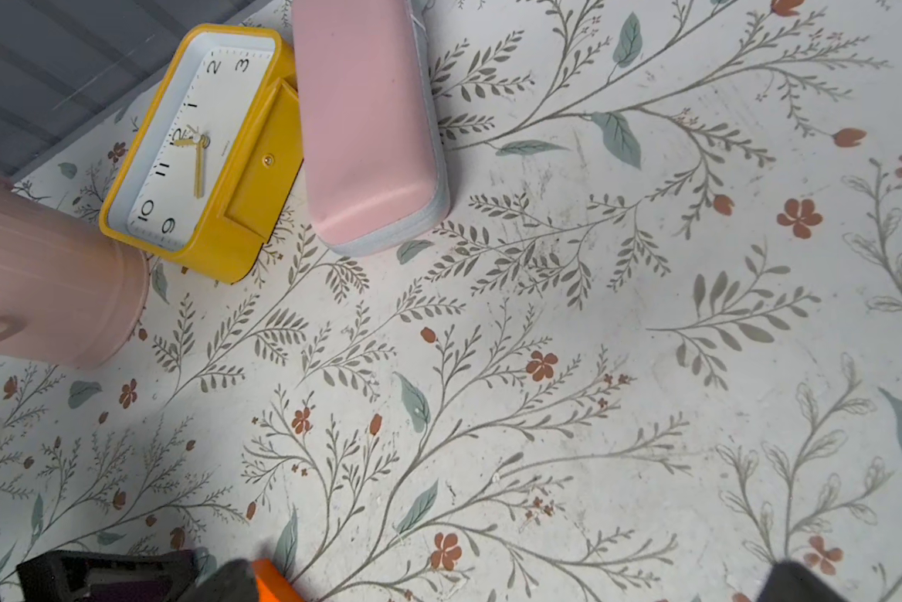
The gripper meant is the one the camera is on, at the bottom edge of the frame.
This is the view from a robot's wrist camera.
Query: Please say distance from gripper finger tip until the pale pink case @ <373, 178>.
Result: About 20.6 cm.
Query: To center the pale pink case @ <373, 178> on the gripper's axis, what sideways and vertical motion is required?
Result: 7.4 cm left, 2.0 cm up.
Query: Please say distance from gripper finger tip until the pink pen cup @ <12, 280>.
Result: About 34.4 cm.
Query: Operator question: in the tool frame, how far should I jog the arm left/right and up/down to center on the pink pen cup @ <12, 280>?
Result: 28.1 cm left, 3.5 cm down.
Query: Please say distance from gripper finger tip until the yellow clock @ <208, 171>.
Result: About 32.0 cm.
